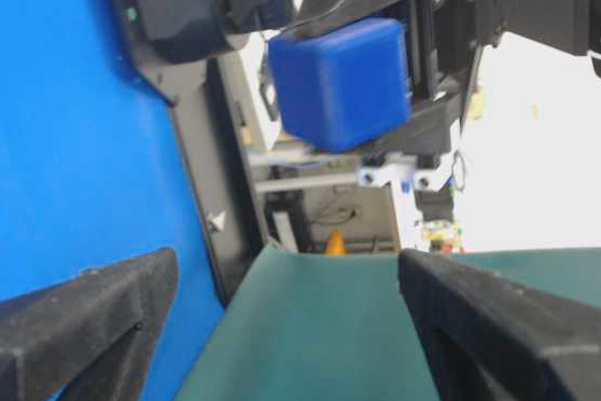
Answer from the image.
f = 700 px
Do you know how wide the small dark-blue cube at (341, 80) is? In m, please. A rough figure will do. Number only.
0.05
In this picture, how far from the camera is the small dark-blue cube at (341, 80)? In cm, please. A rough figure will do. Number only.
24
